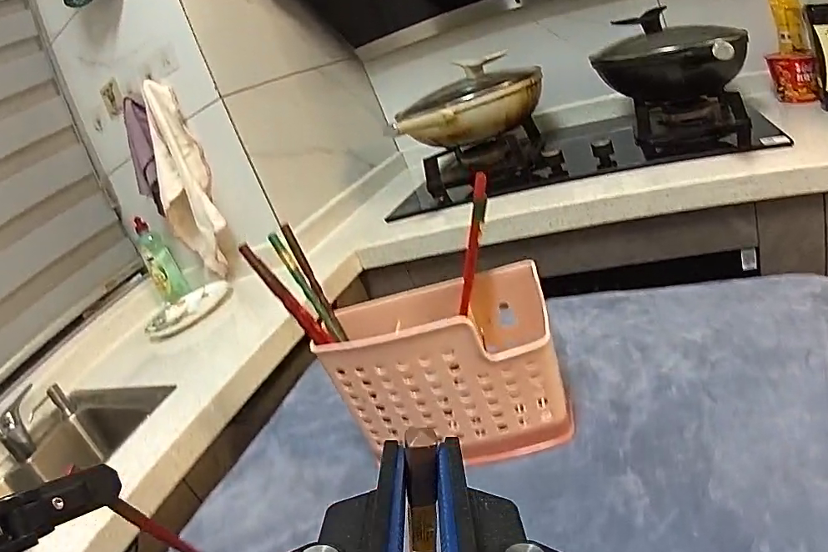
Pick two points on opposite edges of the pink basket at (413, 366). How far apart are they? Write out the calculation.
Real span ~ 17.8 cm
Opposite edges: (347, 403), (554, 349)
Span in pixels = sqrt((554 - 347)**2 + (403 - 349)**2) = 214 px
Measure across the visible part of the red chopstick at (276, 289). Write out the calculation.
Real span ~ 10.8 cm
Opposite edges: (239, 247), (327, 345)
Span in pixels = sqrt((327 - 239)**2 + (345 - 247)**2) = 132 px
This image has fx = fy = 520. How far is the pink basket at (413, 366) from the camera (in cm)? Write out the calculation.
Distance from the camera = focal length * real span / span in pixels = 520 * 17.8 / 214 = 43.3 cm
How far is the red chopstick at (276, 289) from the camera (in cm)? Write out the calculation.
Distance from the camera = focal length * real span / span in pixels = 520 * 10.8 / 132 = 42.5 cm
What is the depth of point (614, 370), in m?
0.476
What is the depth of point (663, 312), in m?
0.523
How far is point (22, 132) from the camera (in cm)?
84.9
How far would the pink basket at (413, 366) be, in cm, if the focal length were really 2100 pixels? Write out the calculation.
Distance from the camera = focal length * real span / span in pixels = 2100 * 17.8 / 214 = 174.7 cm
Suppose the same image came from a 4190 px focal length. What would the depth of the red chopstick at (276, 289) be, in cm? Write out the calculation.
Distance from the camera = focal length * real span / span in pixels = 4190 * 10.8 / 132 = 342.8 cm
